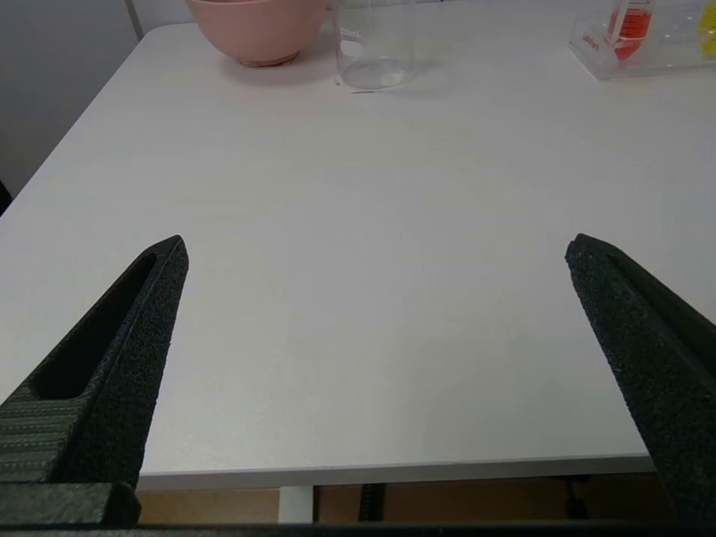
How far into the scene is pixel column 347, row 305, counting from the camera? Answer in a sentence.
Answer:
It's roughly 272 millimeters from the lens.
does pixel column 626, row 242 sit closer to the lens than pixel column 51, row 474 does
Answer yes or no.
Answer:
No.
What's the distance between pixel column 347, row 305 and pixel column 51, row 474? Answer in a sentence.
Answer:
I'd say 214 millimeters.
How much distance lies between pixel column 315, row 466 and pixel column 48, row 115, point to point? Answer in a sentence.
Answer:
That's roughly 766 millimeters.
